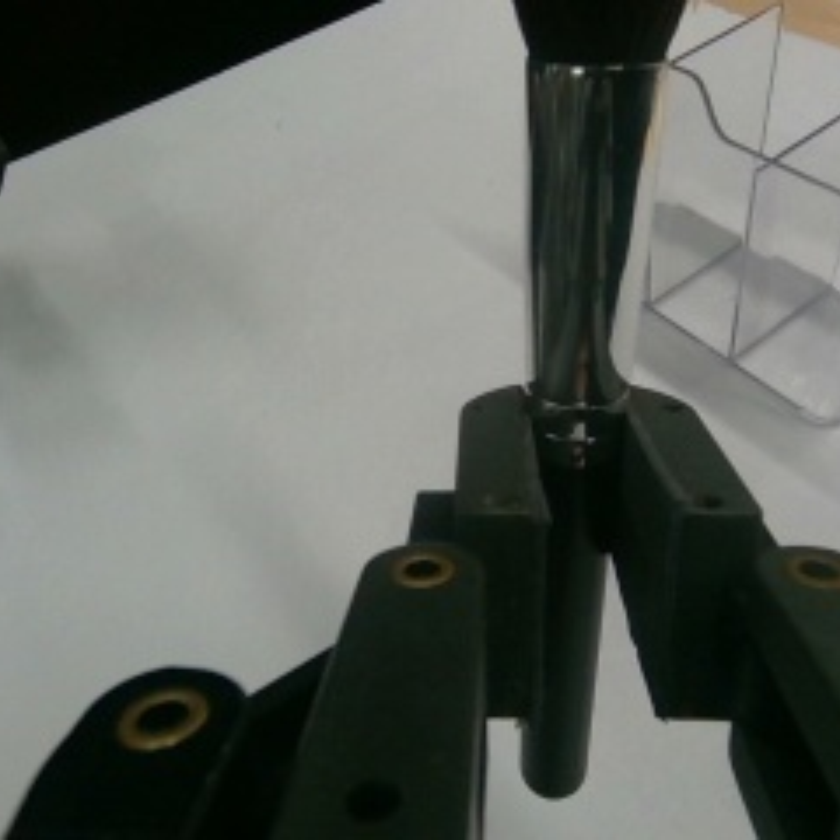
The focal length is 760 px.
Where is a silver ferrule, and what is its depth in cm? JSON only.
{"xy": [589, 103], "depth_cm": 7.4}
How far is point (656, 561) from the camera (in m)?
0.080
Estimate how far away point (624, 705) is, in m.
0.205
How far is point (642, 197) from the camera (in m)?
0.081
